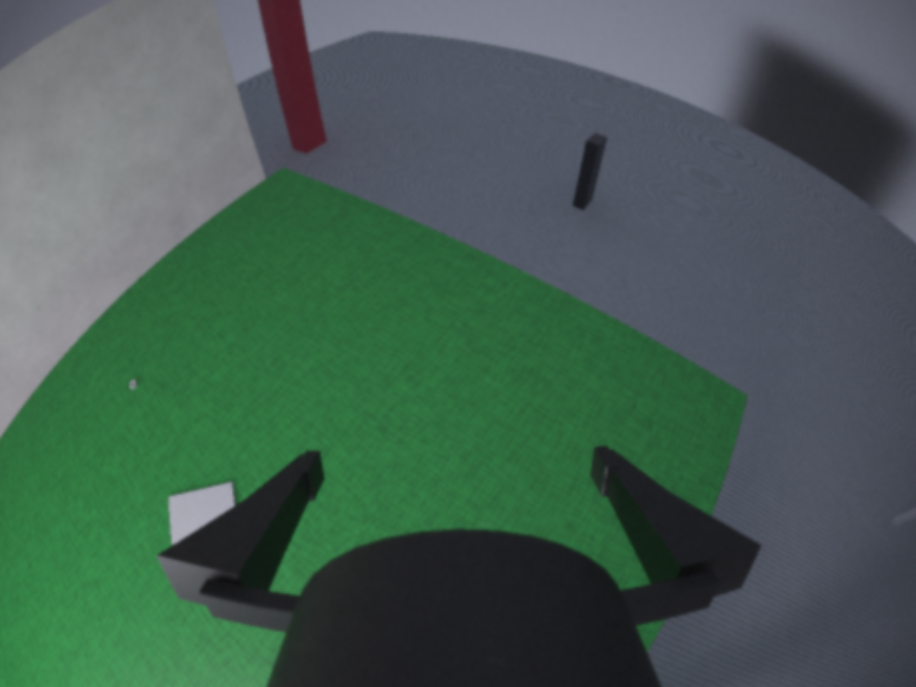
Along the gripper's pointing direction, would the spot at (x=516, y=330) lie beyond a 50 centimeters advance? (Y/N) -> N.
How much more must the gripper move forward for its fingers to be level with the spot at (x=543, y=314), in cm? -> It's 29.9 centimeters.
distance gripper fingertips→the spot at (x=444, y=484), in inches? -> Distance is 7.9 inches.
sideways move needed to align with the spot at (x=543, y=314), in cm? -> Roughly 9.6 centimeters right.
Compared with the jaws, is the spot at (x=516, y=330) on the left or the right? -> Right, as far as I can tell.
